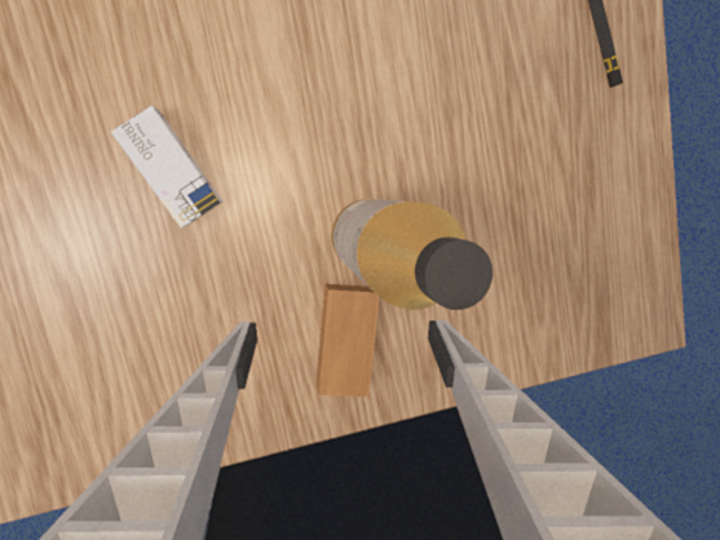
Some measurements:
left or right of the gripper, the box at (167, 166)? Format: JSON -> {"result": "left"}
Estimate how far the pencil at (599, 13) sits to the left or right of the gripper tips. Measure in centimeters. Format: JSON Use signs: + is left. -> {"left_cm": -21}
wrist view, how much up or down to line the jaws with the pencil at (599, 13), in centimeters? Format: JSON Positive means up. -> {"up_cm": 13}
